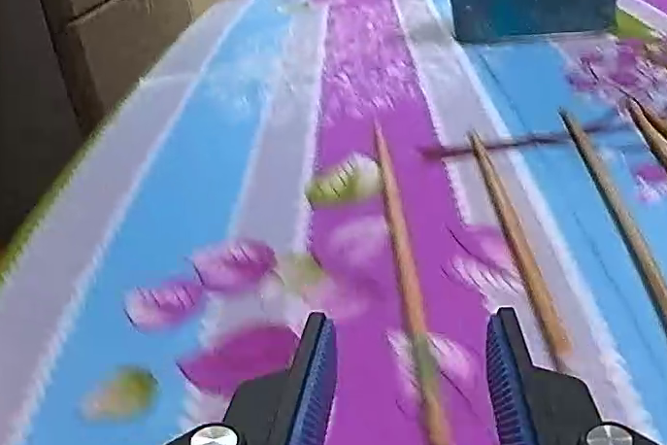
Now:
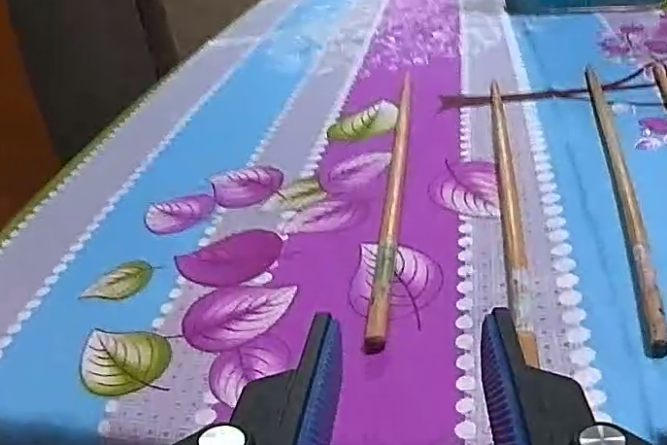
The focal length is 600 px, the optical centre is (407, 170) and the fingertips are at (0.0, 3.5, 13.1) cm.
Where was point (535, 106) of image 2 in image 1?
[522, 156]
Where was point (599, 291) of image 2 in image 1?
[645, 367]
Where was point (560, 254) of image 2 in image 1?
[597, 329]
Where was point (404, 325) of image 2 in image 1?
[465, 427]
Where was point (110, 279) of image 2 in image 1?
[109, 390]
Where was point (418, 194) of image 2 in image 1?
[431, 270]
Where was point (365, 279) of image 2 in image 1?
[405, 376]
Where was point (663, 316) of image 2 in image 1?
out of view
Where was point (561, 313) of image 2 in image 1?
[614, 393]
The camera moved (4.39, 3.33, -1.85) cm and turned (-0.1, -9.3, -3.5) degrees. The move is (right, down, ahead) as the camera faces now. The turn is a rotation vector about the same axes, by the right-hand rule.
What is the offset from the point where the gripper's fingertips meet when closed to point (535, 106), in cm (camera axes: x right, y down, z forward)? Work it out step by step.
In image 1: (522, 156)
Lens distortion: small
Corrected for the turn = (522, 156) rotated by (0.1, 9.3, 3.5) degrees = (628, 165)
Parallax in x = 628 - 535 = 93 px
Pixels from centre = 628 - 407 = 221 px
Depth = (focal length · move right - pixels from centre · move ahead) / parallax = (600 · 4.39 - 221 · (-1.85)) / 93 = (2634 - (-408.85)) / 93 = 3042.85 / 93 = 32.7 cm
Right of the camera ≈ 7.1 cm
Down from the camera ≈ -3.6 cm
From the fingertips = (right, down, depth) - fingertips = (7.1, -3.6, 32.7) - (0.0, 3.5, 13.1) = (7.1, -7.1, 19.6) cm
Between the fingers? no
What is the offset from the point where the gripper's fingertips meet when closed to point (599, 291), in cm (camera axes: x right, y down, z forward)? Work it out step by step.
In image 1: (645, 367)
Lens distortion: too large to triangulate
Depth ≈ 19.6 cm
Right of the camera ≈ 6.6 cm
Down from the camera ≈ 4.2 cm
From the fingertips = (right, down, depth) - fingertips = (6.6, 4.2, 19.6) - (0.0, 3.5, 13.1) = (6.6, 0.7, 6.5) cm
Between the fingers? no
